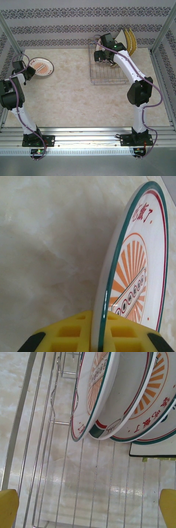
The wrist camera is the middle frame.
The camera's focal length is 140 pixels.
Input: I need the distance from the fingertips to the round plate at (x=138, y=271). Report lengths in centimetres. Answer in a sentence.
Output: Right now, the round plate at (x=138, y=271) is 7.9 cm from the gripper tips.
